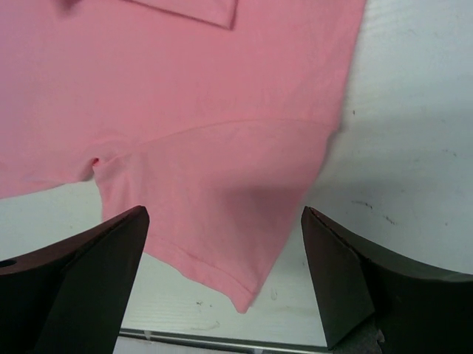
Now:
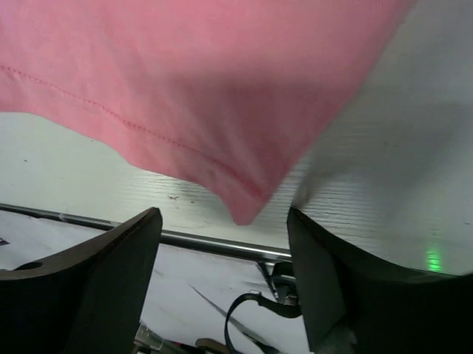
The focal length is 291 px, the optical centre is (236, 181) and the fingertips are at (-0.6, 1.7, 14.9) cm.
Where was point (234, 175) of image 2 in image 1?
[231, 277]
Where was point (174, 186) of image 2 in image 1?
[201, 294]
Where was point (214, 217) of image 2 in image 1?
[223, 317]
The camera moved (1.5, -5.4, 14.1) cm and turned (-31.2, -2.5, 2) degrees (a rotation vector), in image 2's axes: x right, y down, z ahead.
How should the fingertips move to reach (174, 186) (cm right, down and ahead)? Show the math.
In image 1: (201, 294)
Lens distortion: small
With the camera's turn undone = (201, 294) rotated by (31.2, 2.5, -2) degrees = (217, 131)
Shift in y = 131 − 186 = -55 px
Pixels from centre = 131 − 181 = -50 px
Depth = (focal length × move down − pixels from centre × move ahead) / shift = (291 × (-5.4) − (-50) × 14.1) / (-55) = (-1571.4 − (-705)) / (-55) = -866.4 / (-55) = 15.8 cm
Right of the camera = (x − centre x) × depth / focal length = (174 − 236) × 15.8 / 291 = -3.4 cm
Down from the camera = (y − centre y) × depth / focal length = (186 − 181) × 15.8 / 291 = 0.3 cm
Offset = (right, down, depth) − fingertips = (-3.4, 0.3, 15.8) − (-0.6, 1.7, 14.9) = (-2.8, -1.4, 0.9) cm
If I closed now, would that point be between the fingertips? no
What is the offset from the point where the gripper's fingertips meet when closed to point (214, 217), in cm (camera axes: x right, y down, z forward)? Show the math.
In image 1: (223, 317)
Lens distortion: small
With the camera's turn undone = (223, 317) rotated by (31.2, 2.5, -2) degrees = (238, 150)
Shift in y = 150 − 217 = -67 px
Pixels from centre = 150 − 181 = -31 px
Depth = (focal length × move down − pixels from centre × move ahead) / shift = (291 × (-5.4) − (-31) × 14.1) / (-67) = (-1571.4 − (-437.1)) / (-67) = -1134.3 / (-67) = 16.9 cm
Right of the camera = (x − centre x) × depth / focal length = (214 − 236) × 16.9 / 291 = -1.3 cm
Down from the camera = (y − centre y) × depth / focal length = (217 − 181) × 16.9 / 291 = 2.1 cm
Offset = (right, down, depth) − fingertips = (-1.3, 2.1, 16.9) − (-0.6, 1.7, 14.9) = (-0.7, 0.4, 2.0) cm
If I closed now, would that point be between the fingertips? maybe
